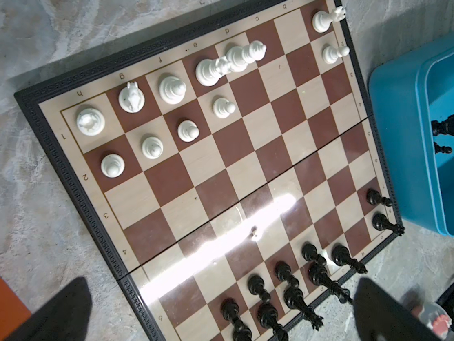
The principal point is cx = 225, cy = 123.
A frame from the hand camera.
Give me the position of the white pawn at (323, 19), taking the gripper's closed fingertip point as the reference, in inches along the camera axes (x right, y down, z forward).
(3.7, -5.8, 6.3)
